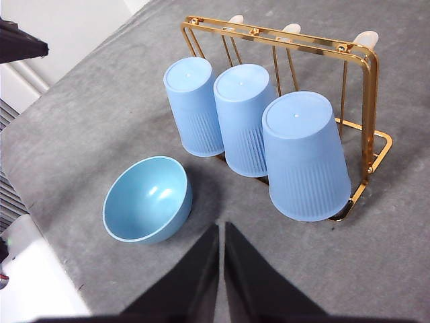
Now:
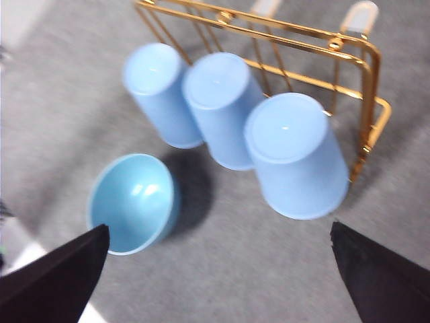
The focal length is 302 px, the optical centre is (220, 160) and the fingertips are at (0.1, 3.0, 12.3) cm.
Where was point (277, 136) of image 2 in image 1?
[289, 120]
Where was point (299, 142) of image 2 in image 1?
[307, 124]
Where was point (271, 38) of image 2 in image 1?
[290, 45]
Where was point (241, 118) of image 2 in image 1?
[259, 114]
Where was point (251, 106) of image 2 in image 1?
[269, 102]
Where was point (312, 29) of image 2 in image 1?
[323, 39]
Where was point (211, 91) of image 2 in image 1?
[236, 89]
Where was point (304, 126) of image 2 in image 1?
[312, 113]
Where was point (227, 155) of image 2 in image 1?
[242, 156]
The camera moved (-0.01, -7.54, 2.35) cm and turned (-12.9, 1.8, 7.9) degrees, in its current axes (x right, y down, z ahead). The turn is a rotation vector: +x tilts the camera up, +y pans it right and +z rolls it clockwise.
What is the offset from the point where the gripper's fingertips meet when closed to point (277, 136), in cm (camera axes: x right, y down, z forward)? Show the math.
In image 1: (289, 120)
Lens distortion: small
Without the rotation = (289, 120) rotated by (12.9, -1.8, -7.9) degrees = (272, 39)
Shift in y = 39 - 136 = -97 px
Pixels from centre = 39 - 160 = -121 px
Depth = (focal length × move down - pixels from centre × move ahead) / shift = (302 × (-7.54) - (-121) × 2.35) / (-97) = (-2277.08 - (-284.35)) / (-97) = -1992.73 / (-97) = 20.5 cm
Right of the camera = (x - centre x) × depth / focal length = (277 - 220) × 20.5 / 302 = 3.9 cm
Down from the camera = (y - centre y) × depth / focal length = (136 - 160) × 20.5 / 302 = -1.6 cm
Offset = (right, down, depth) - fingertips = (3.9, -1.6, 20.5) - (0.1, 3.0, 12.3) = (3.8, -4.6, 8.2) cm
If I closed now, would that point be between the fingertips? no
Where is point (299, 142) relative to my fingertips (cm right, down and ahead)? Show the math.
In image 1: (307, 124)
Lens distortion: small
Without the rotation = (307, 124) rotated by (12.9, -1.8, -7.9) degrees = (291, 41)
Shift in y = 41 - 142 = -101 px
Pixels from centre = 41 - 160 = -119 px
Depth = (focal length × move down - pixels from centre × move ahead) / shift = (302 × (-7.54) - (-119) × 2.35) / (-101) = (-2277.08 - (-279.65)) / (-101) = -1997.43 / (-101) = 19.8 cm
Right of the camera = (x - centre x) × depth / focal length = (299 - 220) × 19.8 / 302 = 5.2 cm
Down from the camera = (y - centre y) × depth / focal length = (142 - 160) × 19.8 / 302 = -1.2 cm
Offset = (right, down, depth) - fingertips = (5.2, -1.2, 19.8) - (0.1, 3.0, 12.3) = (5.1, -4.2, 7.5) cm
If I closed now, would that point be between the fingertips? no
